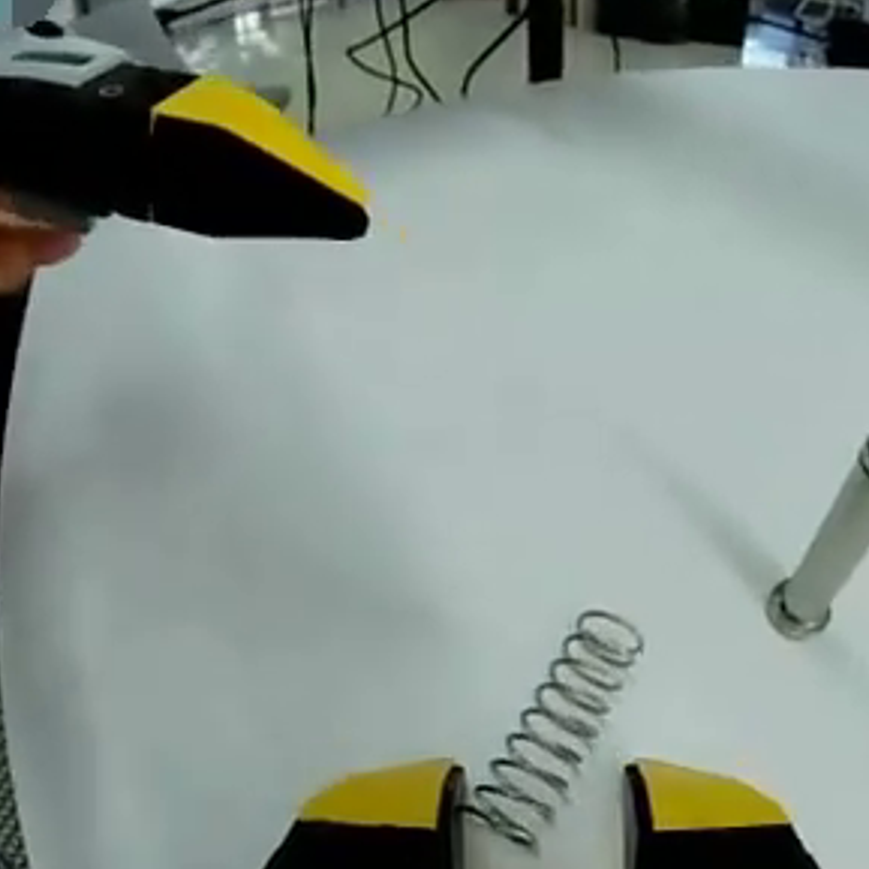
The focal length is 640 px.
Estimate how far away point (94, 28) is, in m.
1.231
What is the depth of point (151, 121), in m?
0.087
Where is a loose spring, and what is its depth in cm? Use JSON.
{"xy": [557, 729], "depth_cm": 12.9}
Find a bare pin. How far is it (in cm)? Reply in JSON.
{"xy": [843, 539], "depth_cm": 11.4}
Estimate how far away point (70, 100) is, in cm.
8.2
